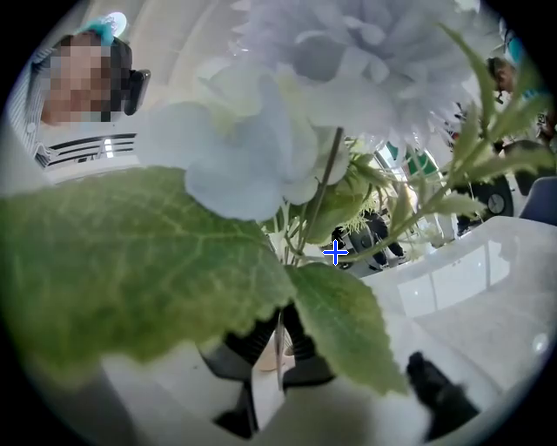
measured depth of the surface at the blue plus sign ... 2.96 m
